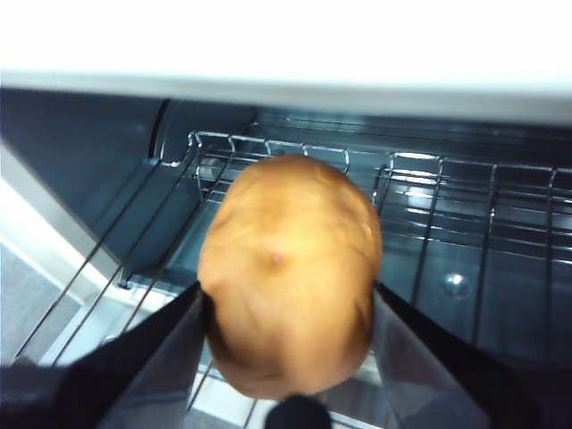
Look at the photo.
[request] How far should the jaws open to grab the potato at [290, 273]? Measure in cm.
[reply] 5.3 cm
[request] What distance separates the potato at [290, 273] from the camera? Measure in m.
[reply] 0.107 m
